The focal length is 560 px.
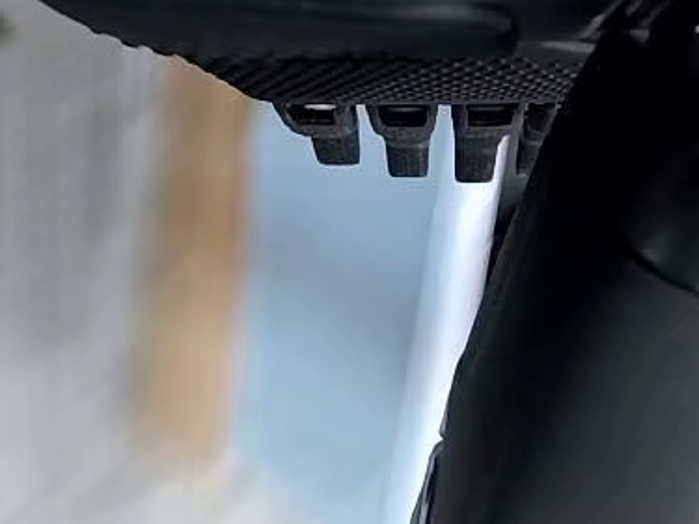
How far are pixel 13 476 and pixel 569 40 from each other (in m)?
0.825

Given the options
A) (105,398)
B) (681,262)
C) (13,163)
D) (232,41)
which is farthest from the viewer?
(105,398)

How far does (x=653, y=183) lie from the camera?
0.150 ft

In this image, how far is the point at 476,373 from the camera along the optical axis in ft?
0.211

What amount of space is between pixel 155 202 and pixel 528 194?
730 millimetres

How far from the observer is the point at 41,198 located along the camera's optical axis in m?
0.666

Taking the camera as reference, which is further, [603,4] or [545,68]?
[545,68]

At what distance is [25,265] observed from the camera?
2.213 ft

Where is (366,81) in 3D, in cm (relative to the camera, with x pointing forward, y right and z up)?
(9.0, 0.3, 2.9)

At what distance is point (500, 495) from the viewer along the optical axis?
63mm

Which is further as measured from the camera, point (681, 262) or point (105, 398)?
point (105, 398)

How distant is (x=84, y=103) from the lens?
0.666m

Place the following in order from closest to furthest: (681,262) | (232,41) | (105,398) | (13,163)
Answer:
(681,262) < (232,41) < (13,163) < (105,398)

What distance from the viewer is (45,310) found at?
2.310 ft

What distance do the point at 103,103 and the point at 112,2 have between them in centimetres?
68.3

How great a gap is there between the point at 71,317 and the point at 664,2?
0.768 m

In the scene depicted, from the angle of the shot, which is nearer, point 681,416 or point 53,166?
point 681,416

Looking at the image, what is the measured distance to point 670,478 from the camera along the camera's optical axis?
0.055 meters

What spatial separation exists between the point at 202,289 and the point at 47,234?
0.171 meters

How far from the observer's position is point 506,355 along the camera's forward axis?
59 millimetres

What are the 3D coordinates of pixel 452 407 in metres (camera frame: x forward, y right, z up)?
(0.071, 0.013, -0.018)

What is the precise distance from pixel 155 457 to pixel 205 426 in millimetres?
212

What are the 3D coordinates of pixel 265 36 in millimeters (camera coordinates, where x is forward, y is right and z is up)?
(63, -9, 25)
